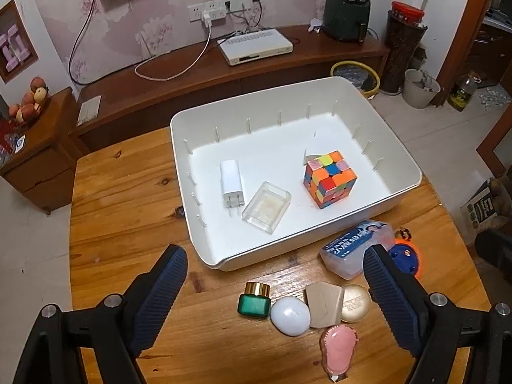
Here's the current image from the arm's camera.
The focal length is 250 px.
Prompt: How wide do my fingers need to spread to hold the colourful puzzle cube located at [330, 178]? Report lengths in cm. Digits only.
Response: 7.0

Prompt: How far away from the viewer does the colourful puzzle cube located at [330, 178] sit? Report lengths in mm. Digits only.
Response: 338

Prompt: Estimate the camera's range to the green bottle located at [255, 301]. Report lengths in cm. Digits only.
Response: 26.9

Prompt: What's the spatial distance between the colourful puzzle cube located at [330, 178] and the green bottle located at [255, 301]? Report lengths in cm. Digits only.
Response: 18.6

